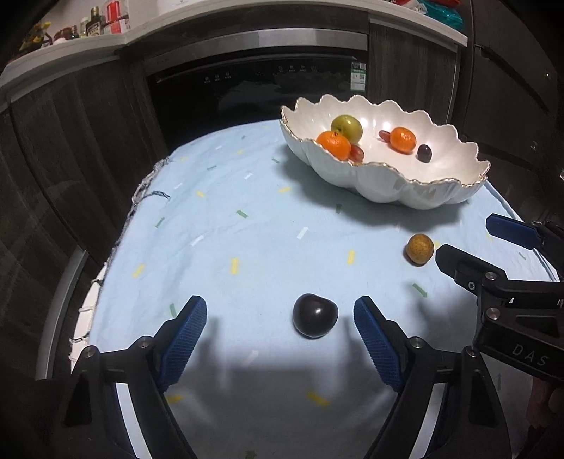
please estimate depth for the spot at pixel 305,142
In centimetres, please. 17.5 centimeters
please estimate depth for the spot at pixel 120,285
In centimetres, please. 15.8 centimeters
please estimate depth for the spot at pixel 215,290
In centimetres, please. 15.9 centimeters
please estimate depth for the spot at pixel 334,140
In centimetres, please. 23.9 centimeters
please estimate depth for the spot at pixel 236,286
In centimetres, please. 16.1 centimeters
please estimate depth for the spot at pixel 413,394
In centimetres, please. 4.4 centimeters
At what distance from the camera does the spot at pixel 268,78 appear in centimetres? 43.6 centimeters
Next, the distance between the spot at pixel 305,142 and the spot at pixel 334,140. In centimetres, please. 8.6 centimeters
